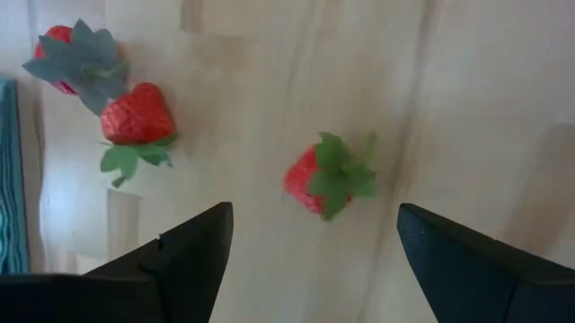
Moving the green leaf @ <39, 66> only sideways to close the gap with the red strawberry @ <137, 121>, does it go right or left? -> right
Sweeping a vertical line from the image's left edge toward its right, would it reach the red strawberry @ <137, 121> before the green leaf? -> no
Suppose the image is a map with north at the top. Is the red strawberry @ <137, 121> north of the green leaf? -> no
